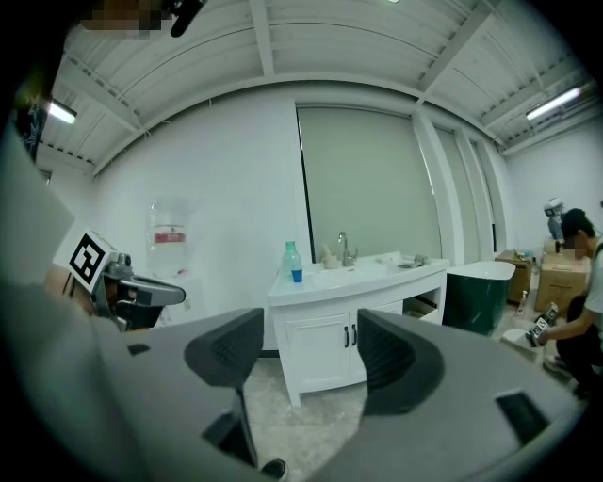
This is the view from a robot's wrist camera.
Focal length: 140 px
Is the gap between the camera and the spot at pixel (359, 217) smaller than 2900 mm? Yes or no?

yes

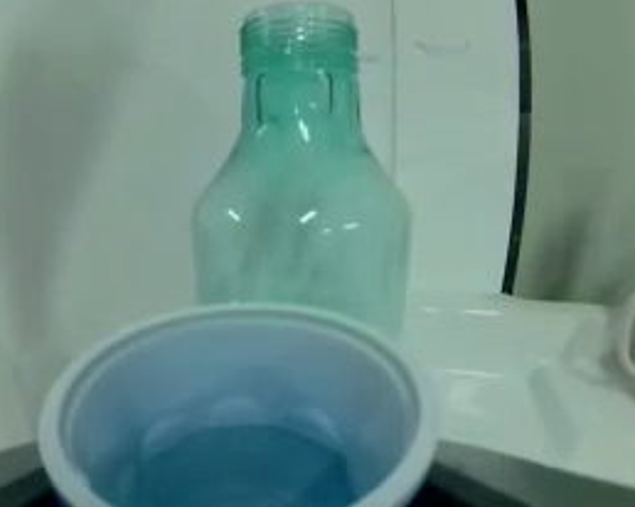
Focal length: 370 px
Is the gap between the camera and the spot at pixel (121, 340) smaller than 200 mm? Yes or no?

yes

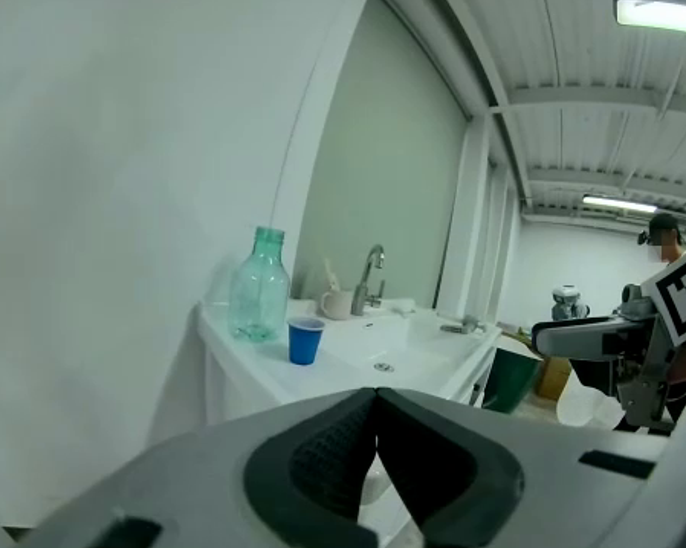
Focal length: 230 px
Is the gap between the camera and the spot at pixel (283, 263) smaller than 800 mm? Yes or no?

yes

